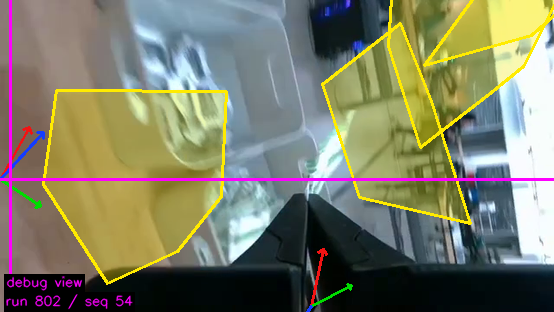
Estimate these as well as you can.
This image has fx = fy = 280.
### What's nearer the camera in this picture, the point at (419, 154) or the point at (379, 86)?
the point at (379, 86)

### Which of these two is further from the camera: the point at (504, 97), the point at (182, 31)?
the point at (504, 97)

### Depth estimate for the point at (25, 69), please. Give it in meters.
~0.19 m

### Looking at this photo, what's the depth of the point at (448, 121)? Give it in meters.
~3.42 m

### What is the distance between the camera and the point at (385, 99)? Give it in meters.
~2.91 m

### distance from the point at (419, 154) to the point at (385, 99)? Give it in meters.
~1.19 m

